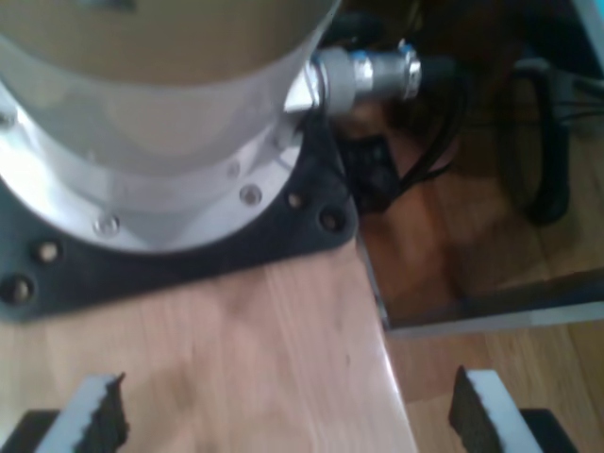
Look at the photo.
Question: At what distance from the camera does the spot at (482, 437) appear?
Answer: 10.6 centimetres

Question: Please report the distance between the lens and the spot at (494, 151).
Answer: 117.7 centimetres

Question: Compute the depth of the spot at (566, 258) in camera coordinates.
Answer: 116.9 centimetres

